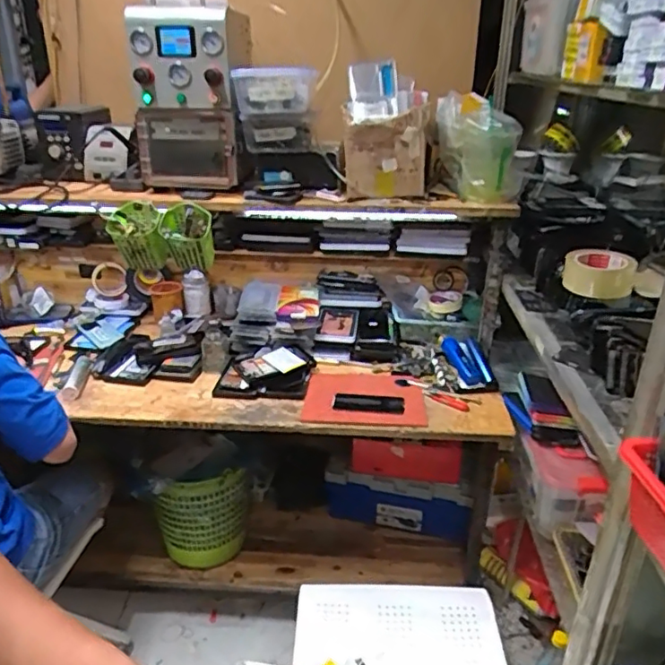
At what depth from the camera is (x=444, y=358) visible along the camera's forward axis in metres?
1.394

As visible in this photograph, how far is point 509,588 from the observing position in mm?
1469

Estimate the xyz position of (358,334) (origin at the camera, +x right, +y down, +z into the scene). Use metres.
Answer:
(0.065, 0.006, 1.446)

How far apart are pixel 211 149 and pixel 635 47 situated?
772mm

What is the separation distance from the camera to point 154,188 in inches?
50.36

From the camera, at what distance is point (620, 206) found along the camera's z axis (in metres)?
1.299

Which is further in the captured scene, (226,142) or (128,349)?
(128,349)

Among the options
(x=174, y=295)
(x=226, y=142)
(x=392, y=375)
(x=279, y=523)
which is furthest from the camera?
(x=279, y=523)

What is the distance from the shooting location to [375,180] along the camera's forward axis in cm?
120.9

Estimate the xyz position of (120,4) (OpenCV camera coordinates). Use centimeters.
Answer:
(-47.9, -74.3, 132.5)

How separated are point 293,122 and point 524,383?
72.8 centimetres

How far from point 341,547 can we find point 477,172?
3.497 feet

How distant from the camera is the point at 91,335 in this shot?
1447mm

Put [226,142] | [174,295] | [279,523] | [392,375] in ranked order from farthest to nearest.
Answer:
[279,523], [174,295], [392,375], [226,142]

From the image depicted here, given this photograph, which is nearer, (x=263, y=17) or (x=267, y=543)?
(x=263, y=17)

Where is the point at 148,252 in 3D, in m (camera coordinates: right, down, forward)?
(-0.377, -0.164, 1.199)

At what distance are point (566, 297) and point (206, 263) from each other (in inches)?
29.16

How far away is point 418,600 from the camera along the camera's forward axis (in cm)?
113.0

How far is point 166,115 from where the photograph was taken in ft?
3.832

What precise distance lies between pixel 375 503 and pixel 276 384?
22.23 inches

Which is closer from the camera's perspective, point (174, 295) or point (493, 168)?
point (493, 168)

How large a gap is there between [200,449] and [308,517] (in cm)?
42.9

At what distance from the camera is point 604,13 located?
873mm
